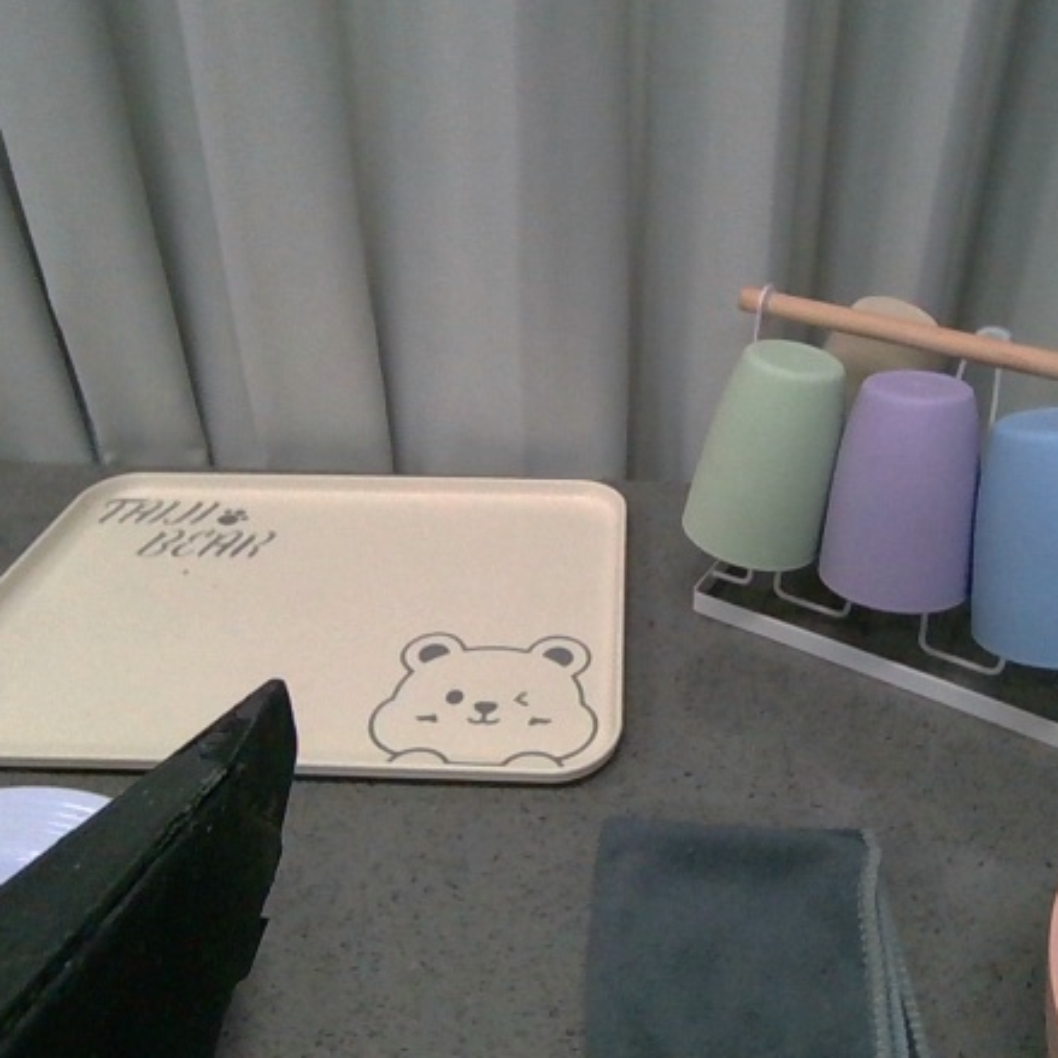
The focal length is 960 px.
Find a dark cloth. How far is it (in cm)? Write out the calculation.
Position in the image: (748, 953)
Edge pixels: (589, 937), (895, 937)
Span in the image = 895 - 589 = 306 px
Real span ≈ 12.1 cm
Distance = focal length · real span / span in the image = 960 · 12.1 / 306 = 38.0 cm
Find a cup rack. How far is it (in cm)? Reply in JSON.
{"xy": [974, 343], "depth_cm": 48.6}
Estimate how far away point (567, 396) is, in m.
0.687
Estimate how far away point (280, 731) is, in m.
0.096
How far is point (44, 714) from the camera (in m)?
0.502
